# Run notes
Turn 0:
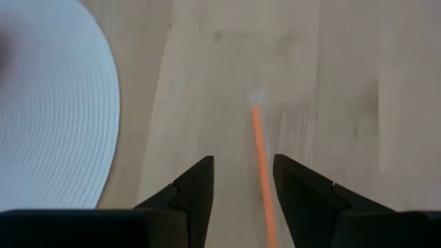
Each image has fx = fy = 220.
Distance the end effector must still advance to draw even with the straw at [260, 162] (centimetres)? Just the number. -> 5.8
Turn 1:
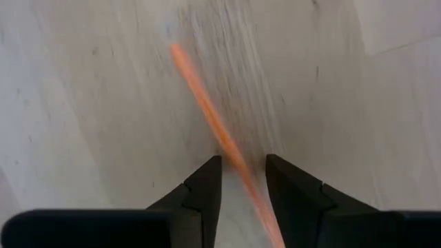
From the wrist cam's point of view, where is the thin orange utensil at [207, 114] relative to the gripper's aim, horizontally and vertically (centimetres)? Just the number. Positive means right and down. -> [-1.7, -2.5]
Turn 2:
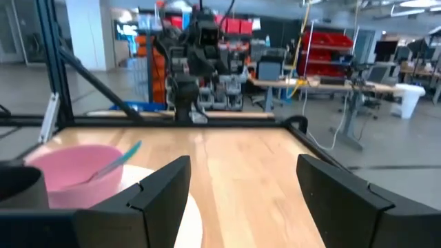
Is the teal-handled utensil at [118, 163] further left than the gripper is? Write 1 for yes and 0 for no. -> 1
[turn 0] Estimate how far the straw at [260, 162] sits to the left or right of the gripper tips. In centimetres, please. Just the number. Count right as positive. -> 2.1
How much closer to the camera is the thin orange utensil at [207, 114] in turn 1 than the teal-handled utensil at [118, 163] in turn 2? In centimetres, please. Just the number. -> 26.9
